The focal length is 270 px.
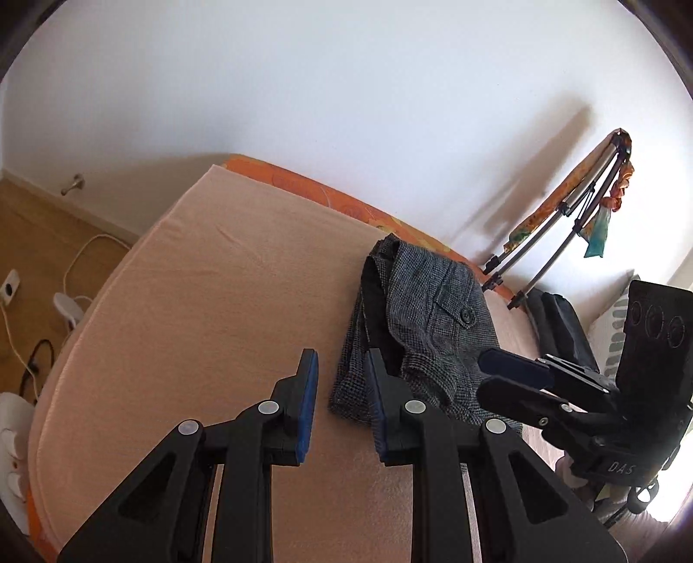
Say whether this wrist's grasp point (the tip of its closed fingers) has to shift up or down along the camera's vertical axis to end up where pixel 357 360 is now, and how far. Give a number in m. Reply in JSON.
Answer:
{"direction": "down", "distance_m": 0.025}

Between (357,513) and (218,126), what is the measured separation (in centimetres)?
57.9

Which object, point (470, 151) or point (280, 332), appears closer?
point (280, 332)

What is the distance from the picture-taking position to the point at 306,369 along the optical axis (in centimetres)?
9.8

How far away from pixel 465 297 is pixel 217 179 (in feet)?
1.23

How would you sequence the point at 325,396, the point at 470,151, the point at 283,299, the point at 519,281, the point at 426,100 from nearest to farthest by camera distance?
the point at 325,396 → the point at 283,299 → the point at 426,100 → the point at 470,151 → the point at 519,281

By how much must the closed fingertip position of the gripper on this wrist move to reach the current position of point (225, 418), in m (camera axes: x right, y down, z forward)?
(-0.080, 0.055, 0.026)

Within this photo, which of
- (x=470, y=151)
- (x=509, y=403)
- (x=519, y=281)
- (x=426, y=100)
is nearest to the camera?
(x=509, y=403)

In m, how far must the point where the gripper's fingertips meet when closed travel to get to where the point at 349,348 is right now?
0.11

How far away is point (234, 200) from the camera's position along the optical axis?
0.32 metres

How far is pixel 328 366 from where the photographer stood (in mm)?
226

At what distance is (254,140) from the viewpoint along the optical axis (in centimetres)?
41.5

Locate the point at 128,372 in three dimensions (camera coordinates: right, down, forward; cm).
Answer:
(-15.1, 6.0, 13.8)

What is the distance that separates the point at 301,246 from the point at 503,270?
400 mm

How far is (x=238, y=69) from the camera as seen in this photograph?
1.030ft

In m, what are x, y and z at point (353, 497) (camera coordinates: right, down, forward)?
(0.009, 0.156, 0.153)

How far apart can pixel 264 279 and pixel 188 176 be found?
1.285 ft

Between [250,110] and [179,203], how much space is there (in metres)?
0.24

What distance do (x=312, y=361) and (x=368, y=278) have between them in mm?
190

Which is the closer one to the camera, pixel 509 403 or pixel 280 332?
pixel 509 403

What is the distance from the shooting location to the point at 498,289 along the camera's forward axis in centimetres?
57.8

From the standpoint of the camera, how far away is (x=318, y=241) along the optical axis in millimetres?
340

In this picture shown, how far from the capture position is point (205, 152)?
42.5 centimetres

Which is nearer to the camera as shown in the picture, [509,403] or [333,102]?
[509,403]

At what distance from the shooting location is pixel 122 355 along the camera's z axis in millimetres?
142

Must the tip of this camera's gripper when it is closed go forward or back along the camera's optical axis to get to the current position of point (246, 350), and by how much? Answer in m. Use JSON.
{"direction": "forward", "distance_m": 0.069}

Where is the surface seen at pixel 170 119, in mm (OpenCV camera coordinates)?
(-340, -333, 366)
